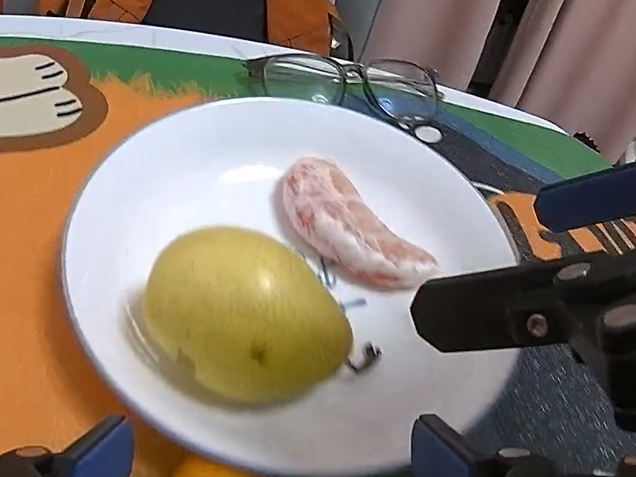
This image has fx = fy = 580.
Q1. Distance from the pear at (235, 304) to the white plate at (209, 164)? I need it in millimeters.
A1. 118mm.

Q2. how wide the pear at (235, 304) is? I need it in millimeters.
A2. 59mm.

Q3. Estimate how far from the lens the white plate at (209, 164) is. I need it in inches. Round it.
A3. 11in.

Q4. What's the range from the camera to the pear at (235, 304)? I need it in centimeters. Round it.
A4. 20cm.

